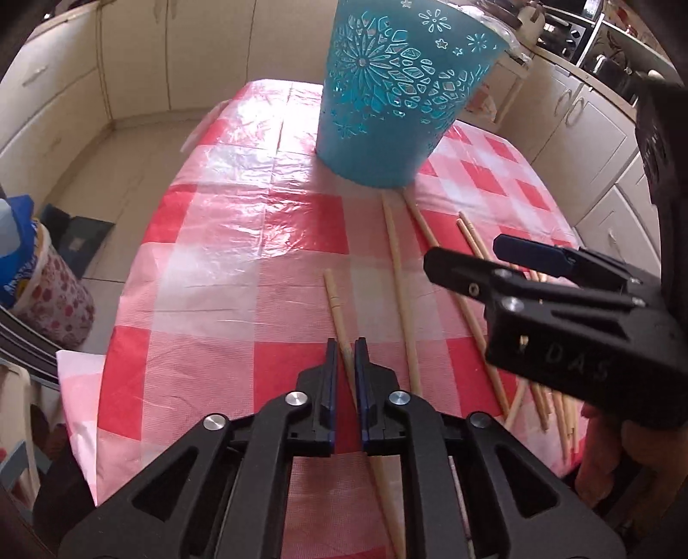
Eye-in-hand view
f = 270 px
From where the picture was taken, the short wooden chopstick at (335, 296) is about 15 cm away.
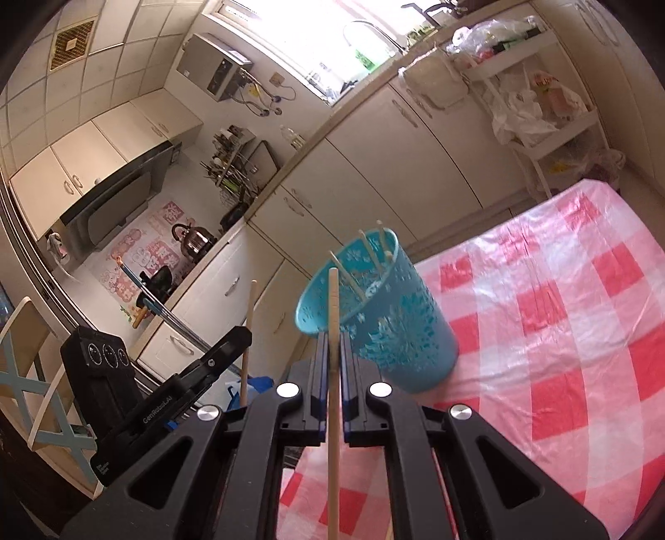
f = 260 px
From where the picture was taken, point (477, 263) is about 33 cm away.
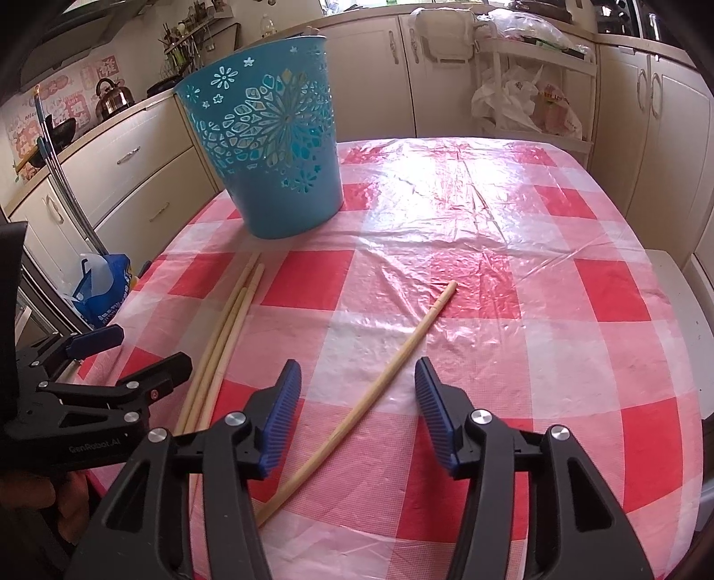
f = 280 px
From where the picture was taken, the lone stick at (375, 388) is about 13 cm away.
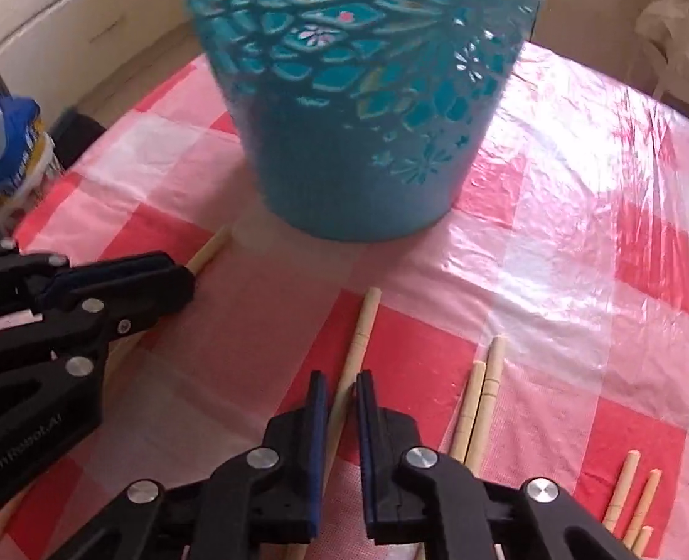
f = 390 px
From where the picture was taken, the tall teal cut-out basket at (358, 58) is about 8 cm away.
